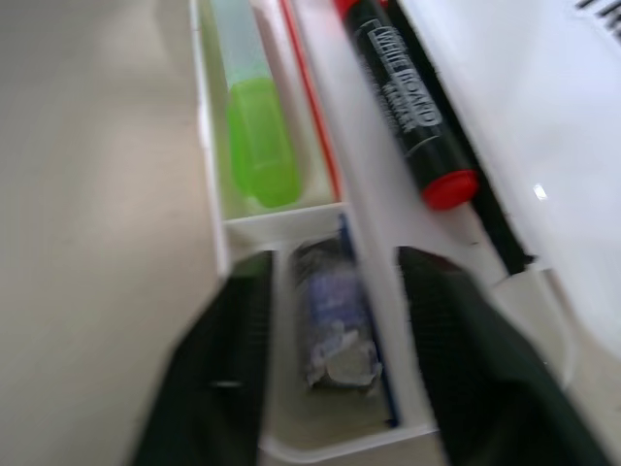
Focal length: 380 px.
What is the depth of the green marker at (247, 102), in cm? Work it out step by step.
Real span ≈ 1.7 cm
Edges: (227, 106), (278, 97)
Apparent span = √((278 − 227)² + (106 − 97)²) = 52 px
Depth = focal length × real span ÷ apparent span = 380 × 1.7 ÷ 52 = 12.4 cm
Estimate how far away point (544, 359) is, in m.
0.061
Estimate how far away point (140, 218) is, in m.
0.129
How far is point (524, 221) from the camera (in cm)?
11.5
